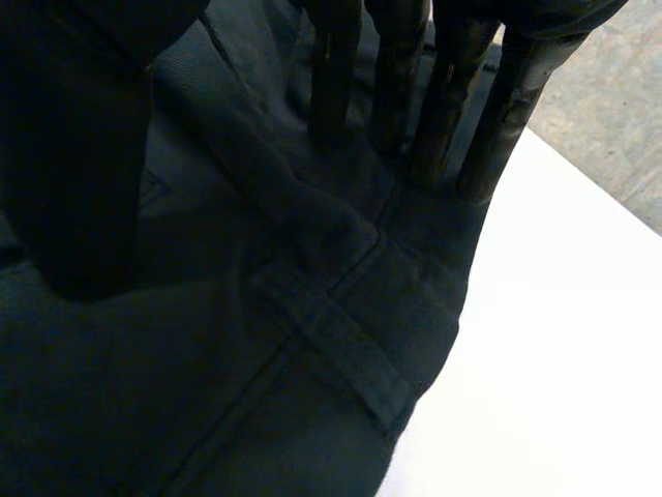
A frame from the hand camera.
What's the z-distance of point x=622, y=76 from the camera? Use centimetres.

48.8 cm, roughly.

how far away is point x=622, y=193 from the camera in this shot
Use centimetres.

49.3 cm.

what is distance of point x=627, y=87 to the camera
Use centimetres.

Somewhere near 48.5 cm.

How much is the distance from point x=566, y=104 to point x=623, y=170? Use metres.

roughly 0.115 m

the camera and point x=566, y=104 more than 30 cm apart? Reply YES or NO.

YES

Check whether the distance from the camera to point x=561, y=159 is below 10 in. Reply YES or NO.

NO

